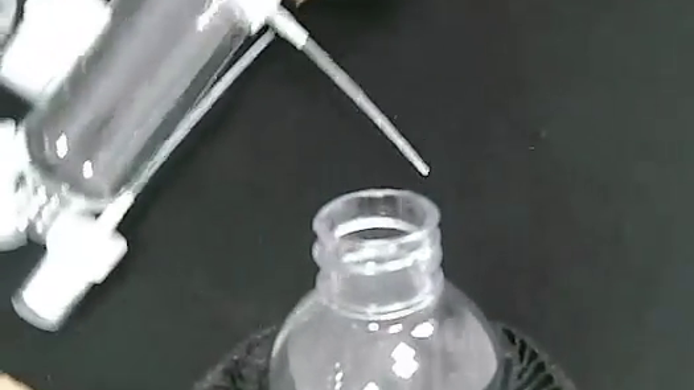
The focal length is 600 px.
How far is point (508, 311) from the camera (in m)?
0.332
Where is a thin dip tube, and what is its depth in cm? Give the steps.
Location: (358, 99)
Edges: (275, 14), (429, 168)
Span in the image = √((429 - 275)² + (168 - 14)²) = 218 px
Actual span ≈ 9.8 cm
Distance from the camera = focal length · actual span / span in the image = 600 · 9.8 / 218 = 27.0 cm
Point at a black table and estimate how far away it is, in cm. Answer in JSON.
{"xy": [633, 147], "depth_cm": 35.6}
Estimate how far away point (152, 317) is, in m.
0.256
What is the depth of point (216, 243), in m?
0.263
